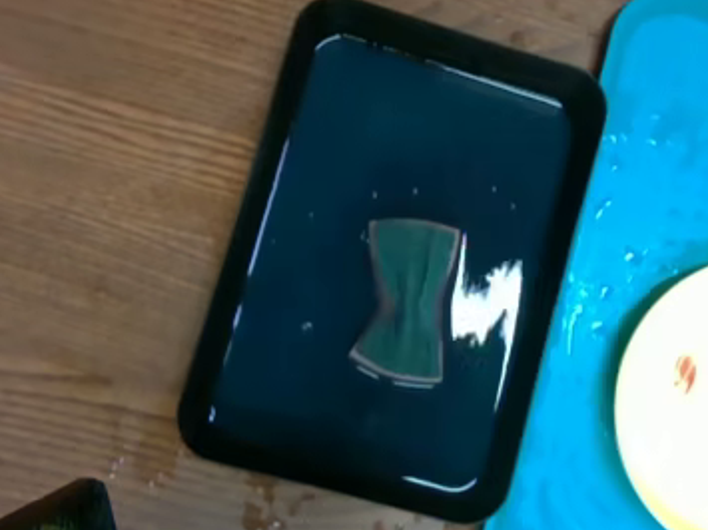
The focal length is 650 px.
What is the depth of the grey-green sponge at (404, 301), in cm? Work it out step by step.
Real span ≈ 9.9 cm
Edge pixels: (393, 381), (417, 219)
Span in the image = √((417 - 393)² + (381 - 219)²) = 164 px
Distance = focal length · real span / span in the image = 650 · 9.9 / 164 = 39.2 cm
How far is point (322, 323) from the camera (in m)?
0.388
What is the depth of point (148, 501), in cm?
37.6
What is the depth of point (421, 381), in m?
0.391
